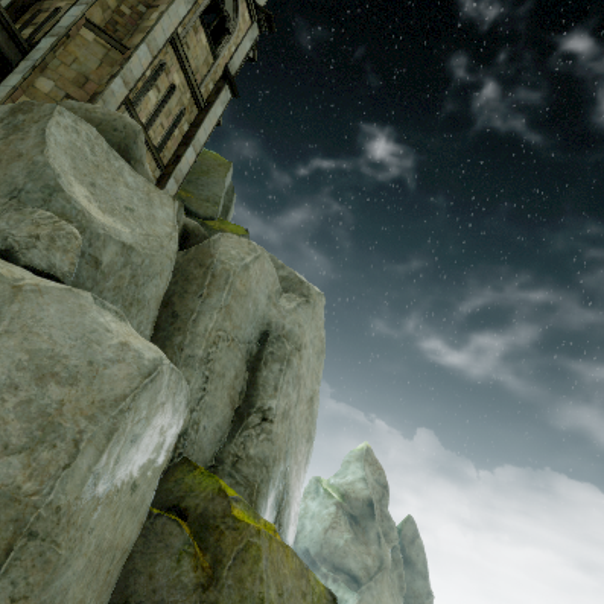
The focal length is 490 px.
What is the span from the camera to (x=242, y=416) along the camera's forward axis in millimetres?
12865

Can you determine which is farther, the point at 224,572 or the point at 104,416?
the point at 224,572

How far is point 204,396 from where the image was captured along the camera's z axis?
11.7 meters

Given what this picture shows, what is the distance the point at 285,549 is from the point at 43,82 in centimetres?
1302

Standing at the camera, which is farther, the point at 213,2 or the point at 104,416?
the point at 213,2

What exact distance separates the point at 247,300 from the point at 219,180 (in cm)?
1124

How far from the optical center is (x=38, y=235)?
22.7 feet

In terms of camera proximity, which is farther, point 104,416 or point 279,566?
point 279,566

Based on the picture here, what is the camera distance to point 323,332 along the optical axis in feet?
61.5

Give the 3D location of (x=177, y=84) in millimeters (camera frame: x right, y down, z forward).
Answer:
(-4640, -8004, 16986)

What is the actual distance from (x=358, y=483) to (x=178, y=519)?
55.7 meters

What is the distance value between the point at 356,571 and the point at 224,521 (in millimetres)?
50901

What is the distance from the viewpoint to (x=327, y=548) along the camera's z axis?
55232mm

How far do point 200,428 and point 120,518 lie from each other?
5.42 metres

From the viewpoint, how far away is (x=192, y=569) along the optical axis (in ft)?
26.0

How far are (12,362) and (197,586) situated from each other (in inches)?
193

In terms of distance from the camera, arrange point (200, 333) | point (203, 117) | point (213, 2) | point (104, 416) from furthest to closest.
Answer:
1. point (213, 2)
2. point (203, 117)
3. point (200, 333)
4. point (104, 416)

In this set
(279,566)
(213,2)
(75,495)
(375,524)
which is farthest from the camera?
(375,524)

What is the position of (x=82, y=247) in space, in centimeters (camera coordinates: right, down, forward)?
(-384, -95, 797)

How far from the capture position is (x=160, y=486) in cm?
1000

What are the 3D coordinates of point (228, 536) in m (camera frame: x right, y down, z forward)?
(-1.35, 4.11, 8.71)

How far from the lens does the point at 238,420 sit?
1281cm

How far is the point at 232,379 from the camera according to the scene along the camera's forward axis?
41.9 feet
